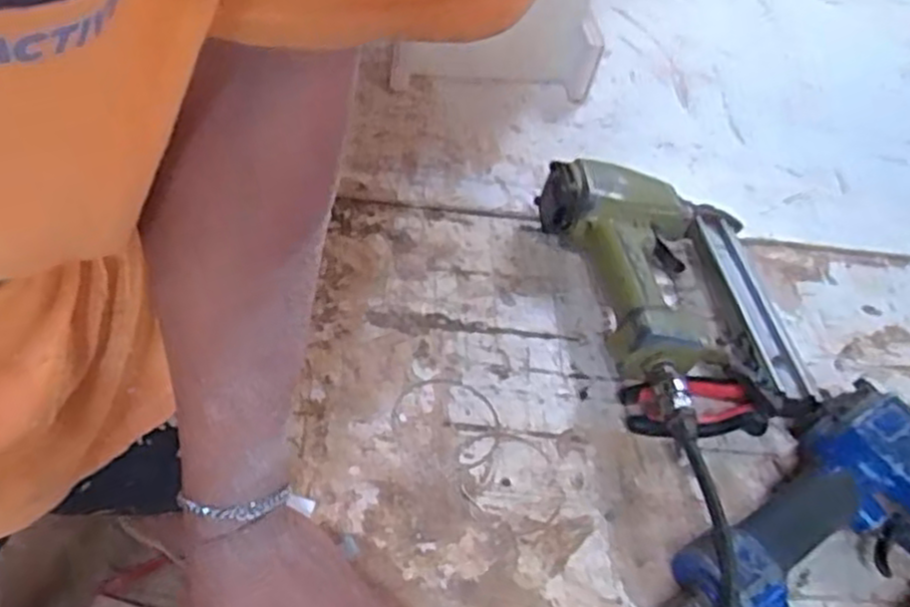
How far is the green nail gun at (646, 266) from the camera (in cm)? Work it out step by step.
Opposite edges: (588, 159), (719, 434)
Actual span ≈ 22.6 cm
Apparent span = sqrt((719 - 588)^2 + (434 - 159)^2) = 305 px
Focal length ≈ 760 px
Depth = focal length * actual span / apparent span = 760 * 22.6 / 305 = 56.3 cm
